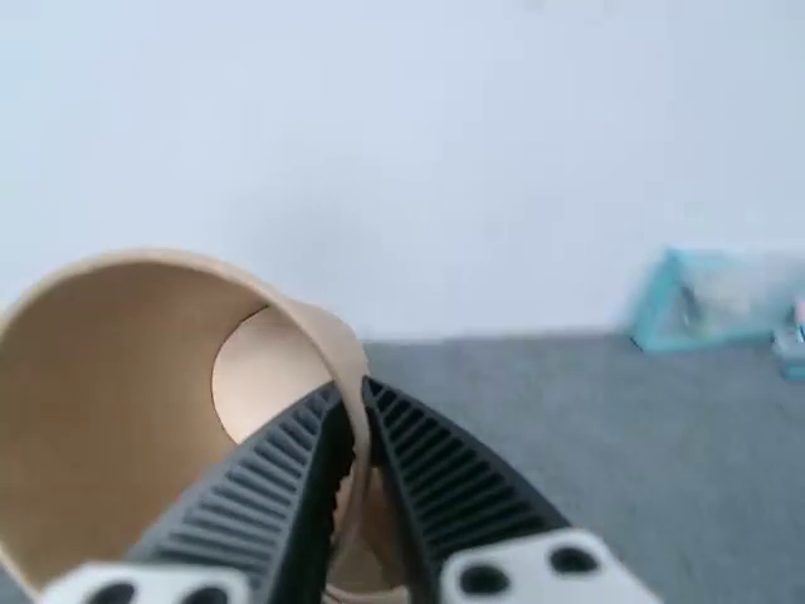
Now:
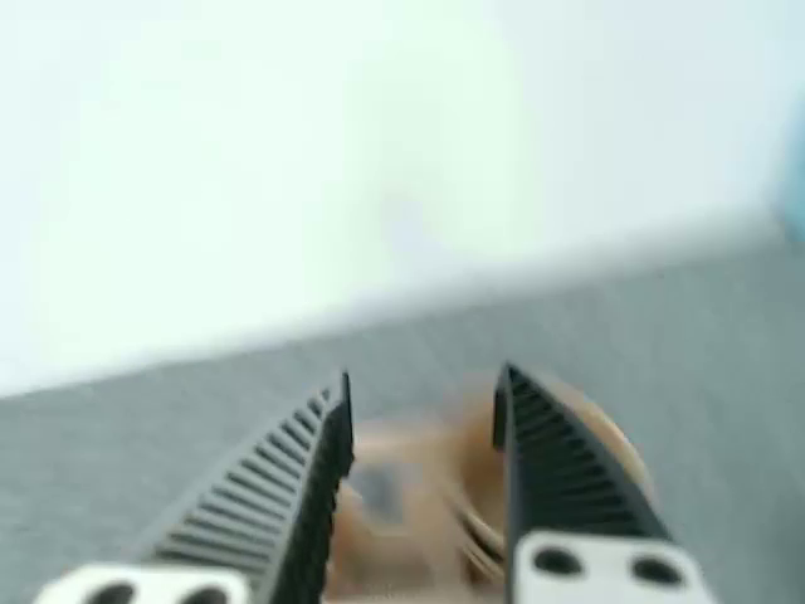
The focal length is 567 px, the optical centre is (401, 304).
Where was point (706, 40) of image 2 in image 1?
[582, 168]
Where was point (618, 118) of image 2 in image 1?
[503, 217]
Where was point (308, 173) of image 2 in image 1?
[214, 204]
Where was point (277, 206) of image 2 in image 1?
[175, 230]
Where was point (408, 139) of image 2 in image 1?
[317, 193]
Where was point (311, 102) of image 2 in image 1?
[231, 139]
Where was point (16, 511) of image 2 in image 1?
out of view
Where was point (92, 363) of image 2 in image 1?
out of view
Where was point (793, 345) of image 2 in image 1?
[622, 440]
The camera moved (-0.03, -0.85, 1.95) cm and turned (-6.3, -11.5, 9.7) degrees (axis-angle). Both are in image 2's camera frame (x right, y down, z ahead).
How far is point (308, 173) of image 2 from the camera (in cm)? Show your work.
In image 1: (214, 204)
Lens distortion: small
Corrected for the turn = (214, 204) rotated by (6.3, 11.5, -9.7) degrees = (312, 168)
Disparity in y = 168 - 173 = -5 px, too small to triangulate
Estimated depth: about 39.4 cm
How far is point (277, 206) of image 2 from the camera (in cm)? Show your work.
In image 1: (175, 230)
Lens distortion: small
Corrected for the turn = (175, 230) rotated by (6.3, 11.5, -9.7) degrees = (282, 200)
Disparity in y = 200 - 206 = -6 px, too small to triangulate
Estimated depth: about 41.1 cm
